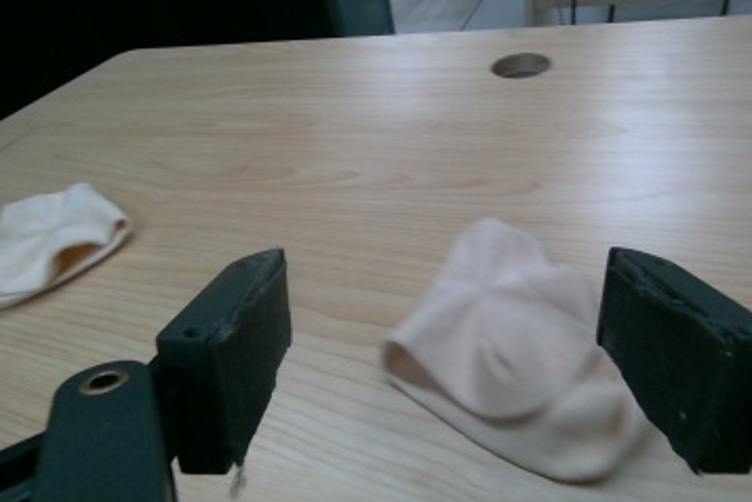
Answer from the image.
Q: How much jaw opening does the cloth at (496, 359) require? Reply in plain English.
A: About 0.096 m.
Q: The cloth at (496, 359) is how far from the camera? Reply in plain English.
A: I'd estimate 0.172 m.
